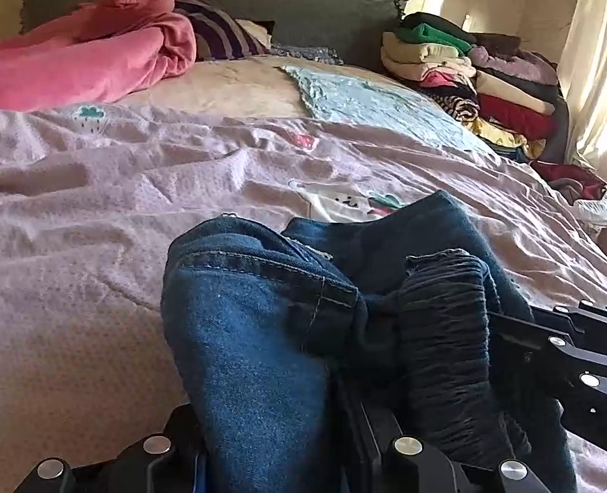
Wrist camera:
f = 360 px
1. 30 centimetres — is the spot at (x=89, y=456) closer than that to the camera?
Yes
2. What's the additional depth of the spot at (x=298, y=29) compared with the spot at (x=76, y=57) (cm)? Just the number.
113.9
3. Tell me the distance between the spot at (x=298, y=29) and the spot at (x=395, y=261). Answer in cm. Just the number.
188.0
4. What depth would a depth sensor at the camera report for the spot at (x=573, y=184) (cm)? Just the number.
130.3
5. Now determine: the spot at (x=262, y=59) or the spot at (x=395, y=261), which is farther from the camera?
spot at (x=262, y=59)
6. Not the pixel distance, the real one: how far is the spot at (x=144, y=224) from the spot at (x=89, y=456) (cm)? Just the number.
17.5
